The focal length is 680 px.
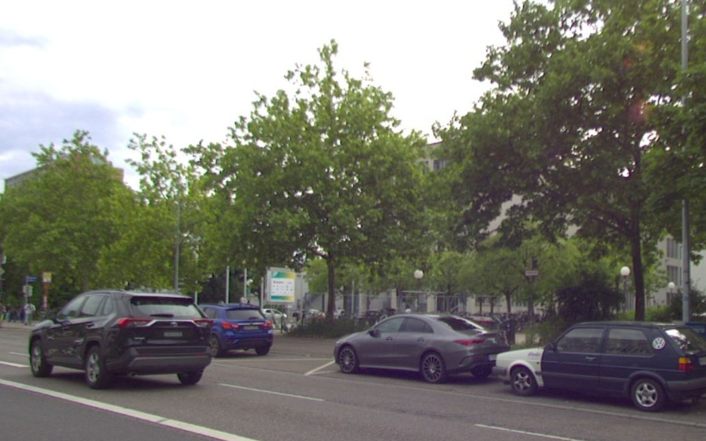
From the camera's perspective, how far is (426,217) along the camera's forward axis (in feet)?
95.8

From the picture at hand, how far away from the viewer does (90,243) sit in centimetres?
5272

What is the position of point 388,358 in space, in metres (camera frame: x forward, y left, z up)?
(14.85, -0.79, -2.97)

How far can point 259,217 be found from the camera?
2650 centimetres

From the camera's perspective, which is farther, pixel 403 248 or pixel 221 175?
pixel 221 175

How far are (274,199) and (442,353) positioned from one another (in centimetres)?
1399

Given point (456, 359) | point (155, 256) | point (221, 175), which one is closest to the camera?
point (456, 359)

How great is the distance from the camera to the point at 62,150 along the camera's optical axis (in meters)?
49.1

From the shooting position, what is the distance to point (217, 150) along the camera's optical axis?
32425 millimetres

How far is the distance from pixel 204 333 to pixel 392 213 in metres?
18.3

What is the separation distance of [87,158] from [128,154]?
10535mm

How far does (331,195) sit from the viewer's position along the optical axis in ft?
86.9

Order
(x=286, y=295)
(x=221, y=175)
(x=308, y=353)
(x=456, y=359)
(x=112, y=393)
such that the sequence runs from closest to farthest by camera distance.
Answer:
1. (x=112, y=393)
2. (x=456, y=359)
3. (x=308, y=353)
4. (x=221, y=175)
5. (x=286, y=295)

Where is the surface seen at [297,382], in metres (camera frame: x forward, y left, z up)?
(15.74, 1.26, -3.66)

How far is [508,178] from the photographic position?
1813 centimetres

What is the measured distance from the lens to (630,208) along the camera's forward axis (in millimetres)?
20173

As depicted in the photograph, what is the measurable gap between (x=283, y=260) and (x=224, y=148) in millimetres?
5726

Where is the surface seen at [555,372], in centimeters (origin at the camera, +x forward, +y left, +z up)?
(1136, -353, -255)

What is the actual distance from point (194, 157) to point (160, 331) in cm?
2103

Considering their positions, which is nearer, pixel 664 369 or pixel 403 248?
pixel 664 369

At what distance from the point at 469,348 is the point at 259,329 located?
29.9ft

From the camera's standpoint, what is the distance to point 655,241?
24.3 m

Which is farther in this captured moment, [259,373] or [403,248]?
[403,248]
